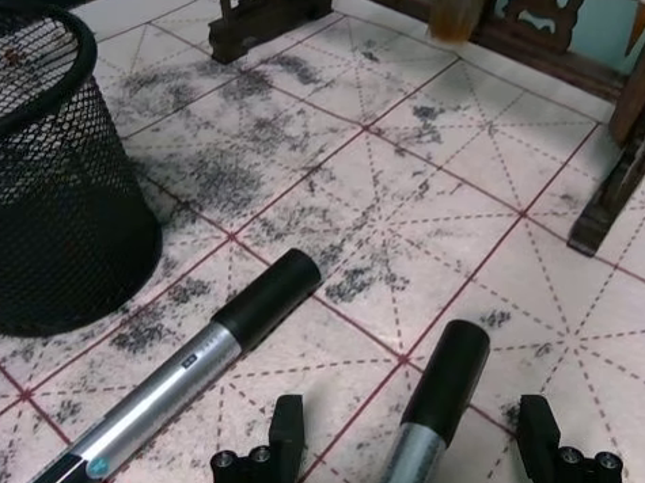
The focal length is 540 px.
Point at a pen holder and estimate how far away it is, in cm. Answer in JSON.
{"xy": [37, 177], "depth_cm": 16.9}
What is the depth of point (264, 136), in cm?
29.5
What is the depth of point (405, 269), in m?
0.24
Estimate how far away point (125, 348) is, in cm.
21.0
